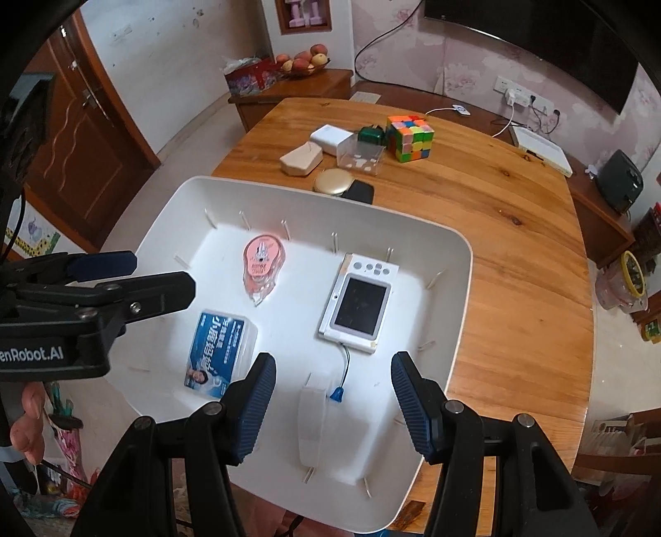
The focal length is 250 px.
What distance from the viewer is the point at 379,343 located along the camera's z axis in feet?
0.791

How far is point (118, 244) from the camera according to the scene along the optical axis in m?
1.215

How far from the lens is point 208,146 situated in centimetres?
147.0

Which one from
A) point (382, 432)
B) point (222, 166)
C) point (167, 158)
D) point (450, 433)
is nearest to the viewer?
point (450, 433)

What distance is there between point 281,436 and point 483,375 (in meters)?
0.211

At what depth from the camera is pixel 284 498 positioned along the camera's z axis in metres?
0.131

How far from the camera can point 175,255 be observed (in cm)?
26.1

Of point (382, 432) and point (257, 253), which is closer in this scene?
point (382, 432)

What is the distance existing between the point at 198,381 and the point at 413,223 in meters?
0.239

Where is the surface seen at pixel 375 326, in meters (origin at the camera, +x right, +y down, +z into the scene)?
(0.036, 0.030, 0.224)

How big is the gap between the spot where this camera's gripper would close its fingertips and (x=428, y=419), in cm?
6.4

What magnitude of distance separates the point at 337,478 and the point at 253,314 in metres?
0.188

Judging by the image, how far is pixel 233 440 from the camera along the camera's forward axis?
6.6 cm

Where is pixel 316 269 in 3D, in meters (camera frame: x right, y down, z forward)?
(-0.020, -0.025, 0.275)

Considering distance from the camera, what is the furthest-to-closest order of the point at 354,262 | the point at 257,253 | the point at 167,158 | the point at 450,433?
the point at 167,158 > the point at 257,253 > the point at 354,262 > the point at 450,433

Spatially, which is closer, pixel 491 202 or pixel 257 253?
pixel 257 253

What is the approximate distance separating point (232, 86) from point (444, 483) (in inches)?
51.26

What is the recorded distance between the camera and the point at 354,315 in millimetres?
229

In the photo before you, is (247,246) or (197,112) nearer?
(247,246)

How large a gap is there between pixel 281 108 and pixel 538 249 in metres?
0.542

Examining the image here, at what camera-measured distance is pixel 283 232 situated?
282 millimetres

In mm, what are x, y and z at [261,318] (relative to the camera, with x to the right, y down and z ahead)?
(-76, 28, 259)

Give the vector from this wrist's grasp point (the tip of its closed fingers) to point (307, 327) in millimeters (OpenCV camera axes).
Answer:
(-28, -1, 124)

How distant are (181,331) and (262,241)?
0.144 metres

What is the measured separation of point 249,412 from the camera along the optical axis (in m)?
0.080

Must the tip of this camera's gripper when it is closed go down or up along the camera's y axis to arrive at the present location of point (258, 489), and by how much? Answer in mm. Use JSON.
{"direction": "down", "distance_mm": 100}

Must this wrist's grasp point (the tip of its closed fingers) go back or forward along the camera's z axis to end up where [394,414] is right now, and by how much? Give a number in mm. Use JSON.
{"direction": "forward", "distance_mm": 85}
